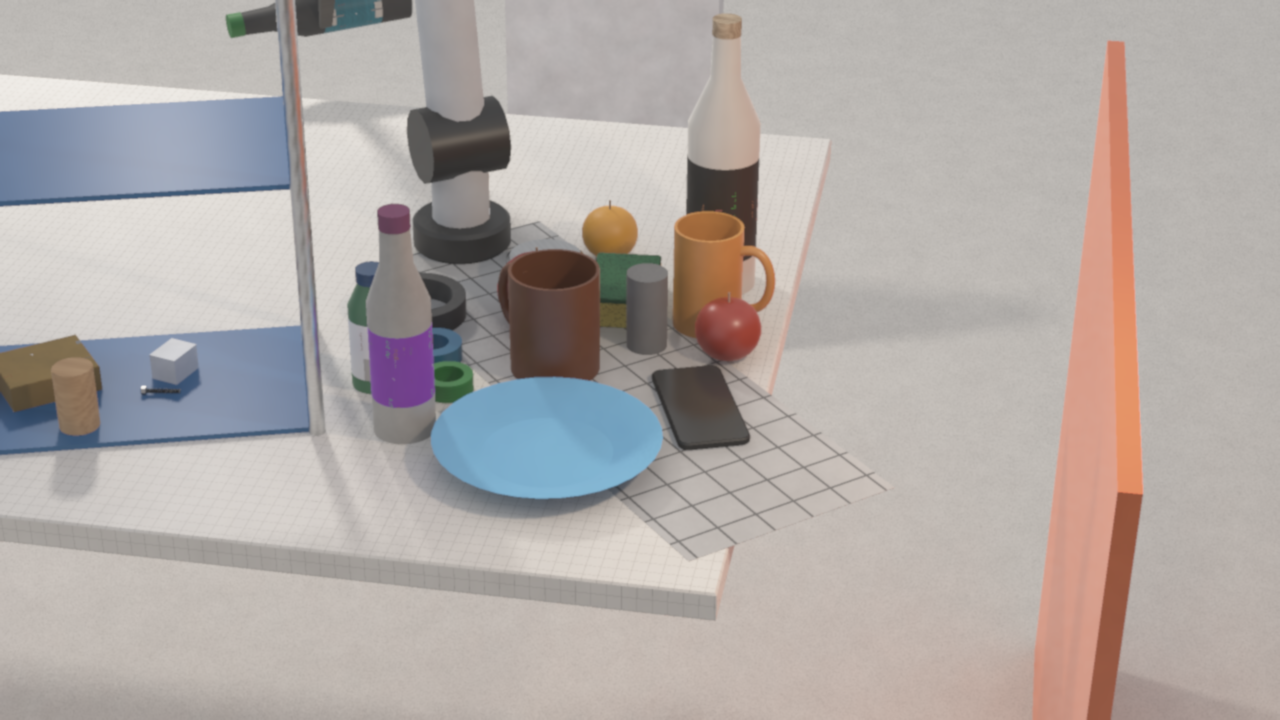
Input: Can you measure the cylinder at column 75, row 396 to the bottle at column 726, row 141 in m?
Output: Roughly 0.70 m
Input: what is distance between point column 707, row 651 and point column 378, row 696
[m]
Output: Roughly 0.46 m
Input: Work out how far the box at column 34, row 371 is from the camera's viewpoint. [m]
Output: Roughly 2.13 m
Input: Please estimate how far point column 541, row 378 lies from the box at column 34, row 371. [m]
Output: Roughly 0.49 m
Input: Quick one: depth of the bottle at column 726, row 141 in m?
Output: Roughly 2.25 m
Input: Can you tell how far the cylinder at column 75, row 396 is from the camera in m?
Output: Roughly 2.05 m
